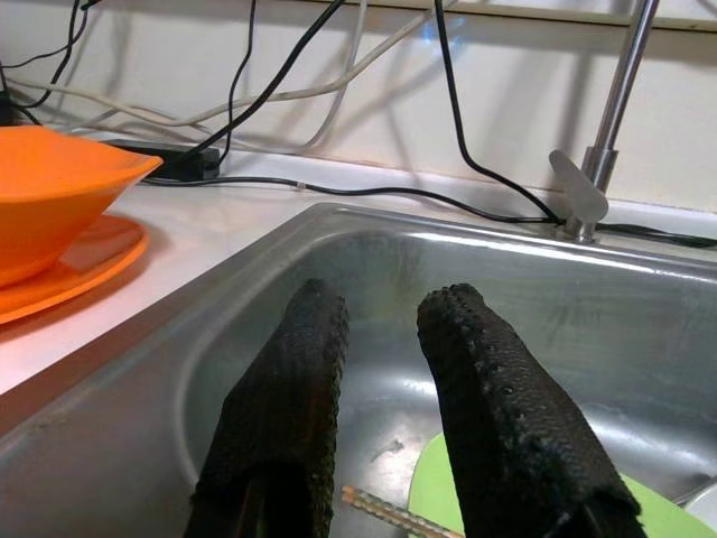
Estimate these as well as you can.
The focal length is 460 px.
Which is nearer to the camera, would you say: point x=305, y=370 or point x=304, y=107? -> Point x=305, y=370, it seems.
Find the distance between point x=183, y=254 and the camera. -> Around 0.301 m.
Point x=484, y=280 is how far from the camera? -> That's 0.425 m.
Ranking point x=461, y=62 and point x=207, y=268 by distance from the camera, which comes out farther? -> Point x=461, y=62 is further.
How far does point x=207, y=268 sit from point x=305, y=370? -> My estimate is 0.234 m.
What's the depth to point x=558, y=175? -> The depth is 0.401 m.
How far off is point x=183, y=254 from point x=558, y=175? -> About 0.324 m, straight-line.
